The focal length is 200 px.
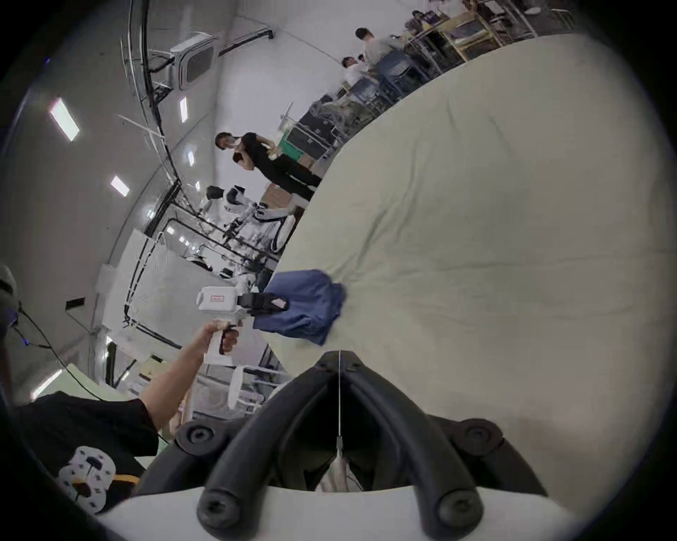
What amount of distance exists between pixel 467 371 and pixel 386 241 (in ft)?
1.052

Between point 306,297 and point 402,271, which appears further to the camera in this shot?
point 306,297

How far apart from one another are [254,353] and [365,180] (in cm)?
183.8

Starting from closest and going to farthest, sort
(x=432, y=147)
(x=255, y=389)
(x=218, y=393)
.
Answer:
(x=432, y=147), (x=218, y=393), (x=255, y=389)

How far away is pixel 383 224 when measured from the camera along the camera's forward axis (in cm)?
48.8

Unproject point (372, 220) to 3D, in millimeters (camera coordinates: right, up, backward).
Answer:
(94, 139, -539)

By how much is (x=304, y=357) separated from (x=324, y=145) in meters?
5.485

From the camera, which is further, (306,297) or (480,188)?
(306,297)

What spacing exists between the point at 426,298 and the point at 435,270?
0.163 feet

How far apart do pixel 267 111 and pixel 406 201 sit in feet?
28.472

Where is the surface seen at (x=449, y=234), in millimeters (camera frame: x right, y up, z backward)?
(194, 64, -311)

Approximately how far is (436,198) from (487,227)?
14.7cm

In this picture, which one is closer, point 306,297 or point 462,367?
point 462,367

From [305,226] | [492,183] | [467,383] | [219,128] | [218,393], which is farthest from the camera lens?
[219,128]

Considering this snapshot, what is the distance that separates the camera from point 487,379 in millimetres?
169

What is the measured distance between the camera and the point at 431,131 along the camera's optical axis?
489 mm

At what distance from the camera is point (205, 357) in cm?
40.5

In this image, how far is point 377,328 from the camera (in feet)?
1.163

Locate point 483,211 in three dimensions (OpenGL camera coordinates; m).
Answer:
(0.241, 0.098, -0.266)

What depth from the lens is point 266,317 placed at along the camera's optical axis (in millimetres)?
487

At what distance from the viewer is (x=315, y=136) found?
450.5 cm

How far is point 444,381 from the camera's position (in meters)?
0.213

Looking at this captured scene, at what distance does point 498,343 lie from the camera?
7.06 inches
